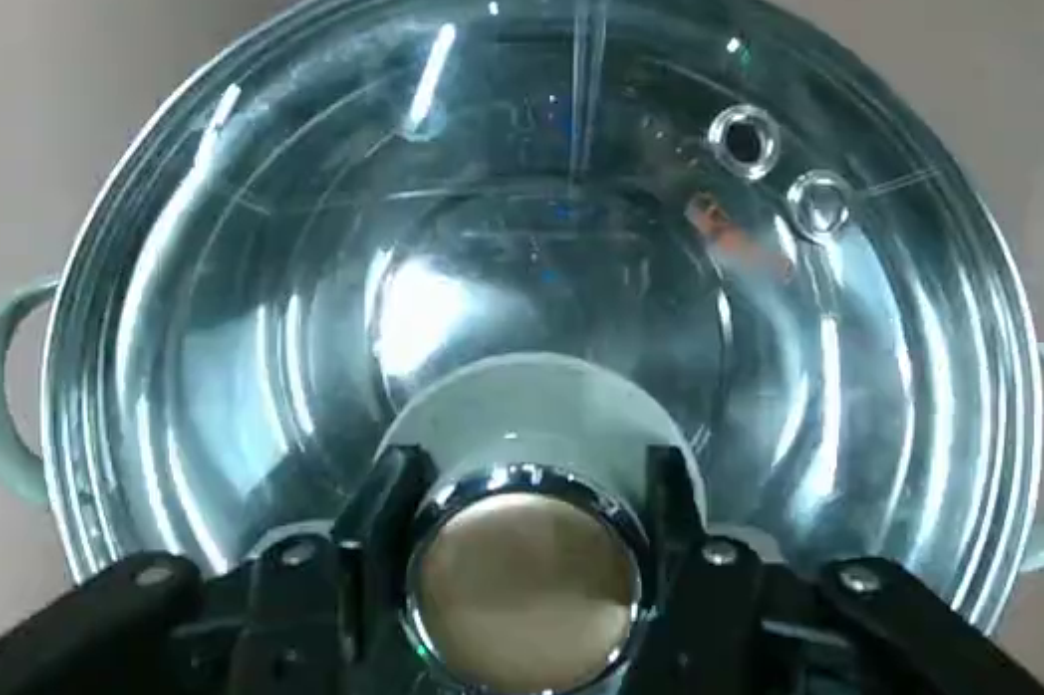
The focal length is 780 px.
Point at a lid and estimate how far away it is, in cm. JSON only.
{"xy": [588, 154], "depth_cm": 20.4}
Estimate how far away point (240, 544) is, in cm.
19.7
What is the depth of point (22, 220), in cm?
32.3
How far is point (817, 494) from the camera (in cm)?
19.2
